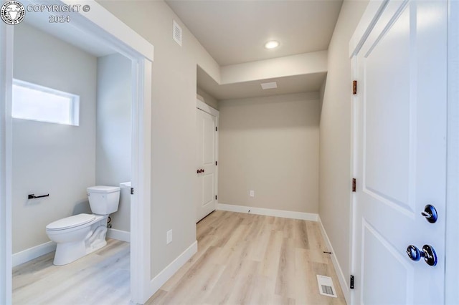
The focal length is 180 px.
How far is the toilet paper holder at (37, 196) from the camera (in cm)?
208.3
